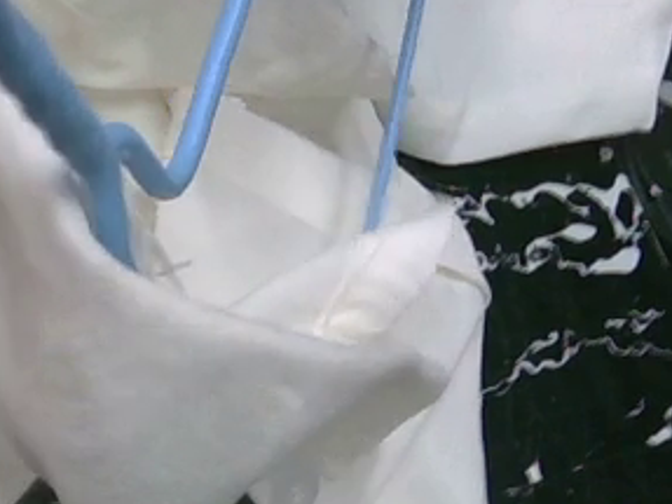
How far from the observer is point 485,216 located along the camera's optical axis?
35.4 cm

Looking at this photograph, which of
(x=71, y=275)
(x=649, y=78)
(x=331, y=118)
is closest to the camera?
(x=71, y=275)

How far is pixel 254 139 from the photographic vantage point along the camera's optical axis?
0.275 meters

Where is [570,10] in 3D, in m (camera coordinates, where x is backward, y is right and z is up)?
(-0.383, 0.086, 0.090)

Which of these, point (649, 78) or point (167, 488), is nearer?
point (167, 488)

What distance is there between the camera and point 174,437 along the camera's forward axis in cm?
10.0

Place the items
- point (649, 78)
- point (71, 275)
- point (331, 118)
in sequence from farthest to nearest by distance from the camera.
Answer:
point (649, 78) → point (331, 118) → point (71, 275)

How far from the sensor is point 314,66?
0.903 ft

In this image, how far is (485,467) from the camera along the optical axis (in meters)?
0.308

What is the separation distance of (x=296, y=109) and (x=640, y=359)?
0.161 m

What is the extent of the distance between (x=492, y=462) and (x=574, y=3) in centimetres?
18.3

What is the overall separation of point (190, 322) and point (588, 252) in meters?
0.292

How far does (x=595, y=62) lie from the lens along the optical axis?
37.9 centimetres

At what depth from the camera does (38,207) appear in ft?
0.332

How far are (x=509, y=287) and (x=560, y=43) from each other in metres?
0.099

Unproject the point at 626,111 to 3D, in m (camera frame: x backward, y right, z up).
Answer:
(-0.381, 0.107, 0.052)

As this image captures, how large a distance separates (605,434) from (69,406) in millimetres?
271

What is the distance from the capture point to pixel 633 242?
38.2cm

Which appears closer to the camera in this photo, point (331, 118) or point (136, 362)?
point (136, 362)

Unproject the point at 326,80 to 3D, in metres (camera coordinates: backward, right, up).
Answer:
(-0.281, -0.004, 0.050)

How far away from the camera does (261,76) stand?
269mm

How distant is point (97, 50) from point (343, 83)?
0.248 feet
